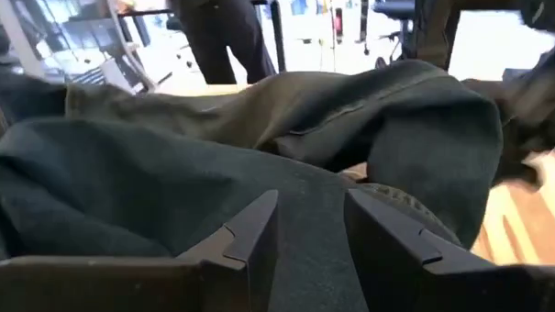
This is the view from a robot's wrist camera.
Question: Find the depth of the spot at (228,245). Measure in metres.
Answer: 0.07 m

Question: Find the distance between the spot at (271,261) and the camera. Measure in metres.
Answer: 0.09 m

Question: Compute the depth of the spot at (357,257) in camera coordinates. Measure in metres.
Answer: 0.09 m

